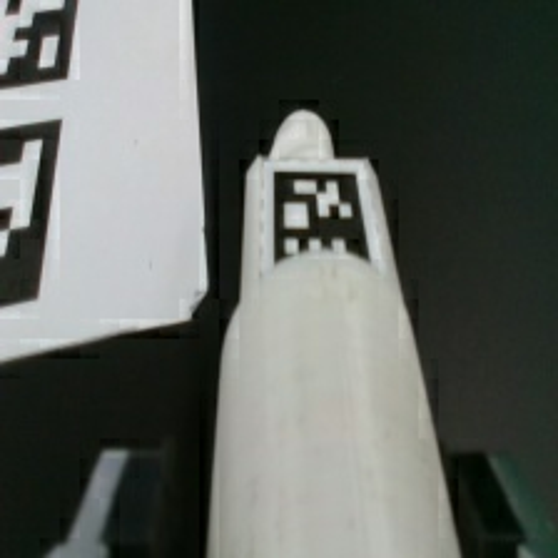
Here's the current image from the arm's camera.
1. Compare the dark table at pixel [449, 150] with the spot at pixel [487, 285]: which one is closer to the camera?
Going with the spot at pixel [487, 285].
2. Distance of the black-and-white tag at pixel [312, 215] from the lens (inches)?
Roughly 3.2 inches.
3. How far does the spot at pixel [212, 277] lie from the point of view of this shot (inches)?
4.8 inches.
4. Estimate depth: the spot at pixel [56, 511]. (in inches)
It's 3.7 inches away.
